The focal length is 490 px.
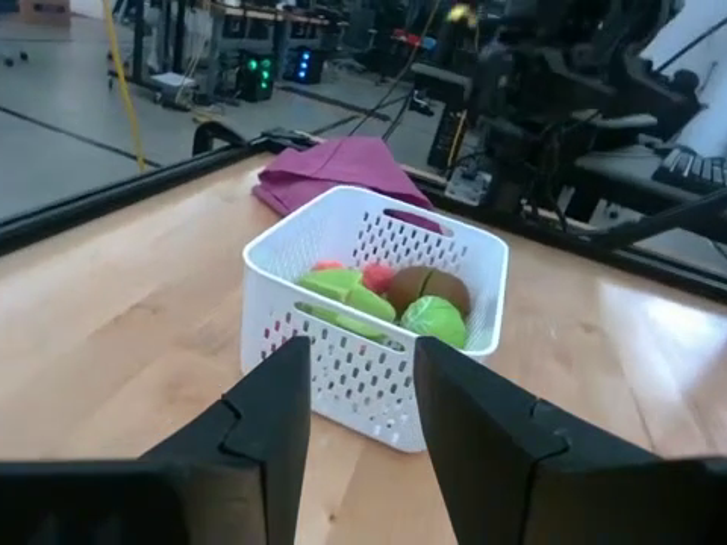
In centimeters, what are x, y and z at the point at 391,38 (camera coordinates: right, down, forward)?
(23.6, -204.7, 433.0)

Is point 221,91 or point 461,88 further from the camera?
point 221,91

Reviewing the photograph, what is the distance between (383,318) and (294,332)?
0.286 ft

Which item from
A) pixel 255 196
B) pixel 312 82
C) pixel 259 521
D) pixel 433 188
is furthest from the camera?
pixel 312 82

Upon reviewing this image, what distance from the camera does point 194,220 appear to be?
1.529 feet

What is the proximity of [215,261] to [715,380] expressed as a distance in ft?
1.491

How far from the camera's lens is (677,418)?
1.268 feet

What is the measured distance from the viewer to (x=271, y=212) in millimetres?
527

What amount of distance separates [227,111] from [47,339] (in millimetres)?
3573

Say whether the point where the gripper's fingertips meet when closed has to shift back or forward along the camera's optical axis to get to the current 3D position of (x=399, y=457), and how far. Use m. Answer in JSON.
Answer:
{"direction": "forward", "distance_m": 0.165}

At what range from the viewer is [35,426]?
0.739ft

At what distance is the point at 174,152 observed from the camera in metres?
2.692

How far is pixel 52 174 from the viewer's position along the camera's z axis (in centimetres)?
210.9

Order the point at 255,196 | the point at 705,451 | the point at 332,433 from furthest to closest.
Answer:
the point at 255,196 → the point at 705,451 → the point at 332,433

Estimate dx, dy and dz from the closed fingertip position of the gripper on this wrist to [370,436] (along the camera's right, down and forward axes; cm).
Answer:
(0.3, 7.4, 17.0)

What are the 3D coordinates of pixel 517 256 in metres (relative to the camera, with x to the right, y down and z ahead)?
(0.182, -0.019, 0.604)

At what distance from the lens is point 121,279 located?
0.351 metres

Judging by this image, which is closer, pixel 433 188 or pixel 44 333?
pixel 44 333

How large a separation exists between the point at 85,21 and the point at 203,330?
17.788ft

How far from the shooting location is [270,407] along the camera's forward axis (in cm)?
7.0

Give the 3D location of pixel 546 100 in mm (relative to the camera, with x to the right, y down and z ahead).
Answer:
(170, -161, 475)

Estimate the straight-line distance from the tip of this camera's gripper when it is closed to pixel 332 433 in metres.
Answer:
0.182

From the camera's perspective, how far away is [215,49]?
11.506 feet

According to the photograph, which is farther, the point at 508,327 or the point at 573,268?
the point at 573,268

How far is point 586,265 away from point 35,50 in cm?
473.3

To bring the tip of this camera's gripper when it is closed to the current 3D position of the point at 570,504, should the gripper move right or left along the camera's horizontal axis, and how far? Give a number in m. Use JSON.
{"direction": "right", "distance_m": 0.021}

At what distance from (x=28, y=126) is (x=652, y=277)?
3.006 meters
